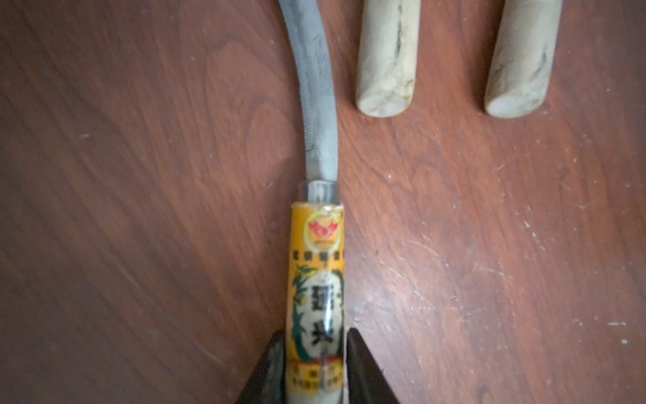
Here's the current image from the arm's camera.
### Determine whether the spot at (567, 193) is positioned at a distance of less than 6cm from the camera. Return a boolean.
false

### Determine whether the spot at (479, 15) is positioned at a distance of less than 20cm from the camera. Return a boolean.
true

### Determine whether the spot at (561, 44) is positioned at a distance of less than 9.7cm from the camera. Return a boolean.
false

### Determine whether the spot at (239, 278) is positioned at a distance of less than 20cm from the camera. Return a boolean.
true

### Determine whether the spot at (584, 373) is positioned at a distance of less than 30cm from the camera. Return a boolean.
true

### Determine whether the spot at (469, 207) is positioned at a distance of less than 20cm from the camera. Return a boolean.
true

